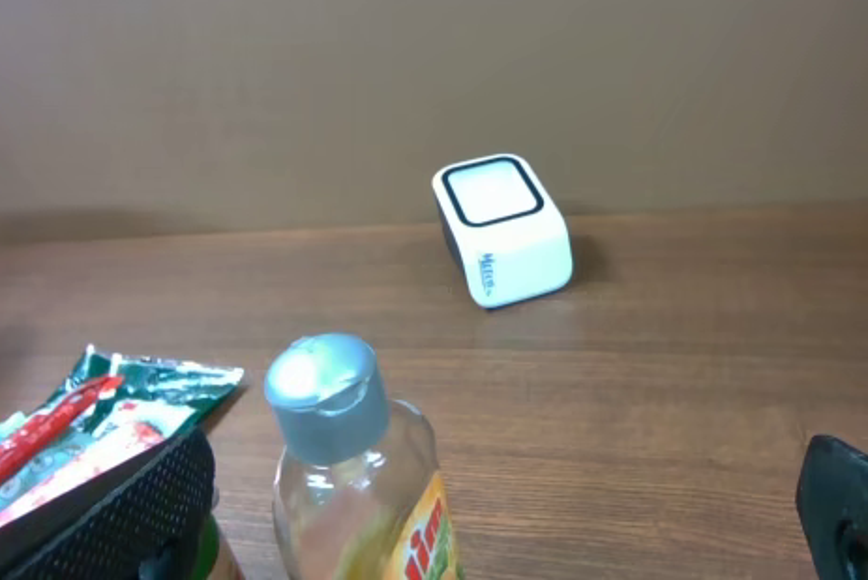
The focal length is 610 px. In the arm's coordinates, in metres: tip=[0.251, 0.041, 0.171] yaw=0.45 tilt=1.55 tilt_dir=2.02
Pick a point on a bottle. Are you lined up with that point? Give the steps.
Bottle: pixel (364, 526)
Spot straight below the gripper: below the picture
Offset right in the picture ≈ -0.051 m
Offset up in the picture ≈ 0.051 m
Picture right, in the arm's axes = (cos(yaw), sin(yaw)) = (cos(0.45), sin(0.45)) = (0.900, 0.435)
Picture up, in the arm's axes = (-sin(yaw), cos(yaw)) = (-0.435, 0.900)
Move = offset right × picture right + offset up × picture up = -0.051 × (0.900, 0.435) + 0.051 × (-0.435, 0.900) = (-0.068, 0.024) m
Target = tip + move = (0.251, 0.041) + (-0.068, 0.024) = (0.183, 0.065) m
Length of the move = √((-0.068)² + 0.024²) = 0.072 m
Lined up (within 0.02 m)? 0.072 ≥ 0.02, so no
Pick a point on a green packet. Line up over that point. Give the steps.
Green packet: pixel (171, 391)
Spot straight below the gripper: below the picture
Offset right in the picture ≈ -0.262 m
Offset up in the picture ≈ 0.267 m
Picture right, in the arm's axes = (cos(yaw), sin(yaw)) = (cos(0.45), sin(0.45)) = (0.900, 0.435)
Picture up, in the arm's axes = (-sin(yaw), cos(yaw)) = (-0.435, 0.900)
Move = offset right × picture right + offset up × picture up = -0.262 × (0.900, 0.435) + 0.267 × (-0.435, 0.900) = (-0.352, 0.126) m
Target = tip + move = (0.251, 0.041) + (-0.352, 0.126) = (-0.101, 0.167) m
Length of the move = √((-0.352)² + 0.126²) = 0.374 m
Already lined up (within 0.02 m)? 0.374 ≥ 0.02, so no
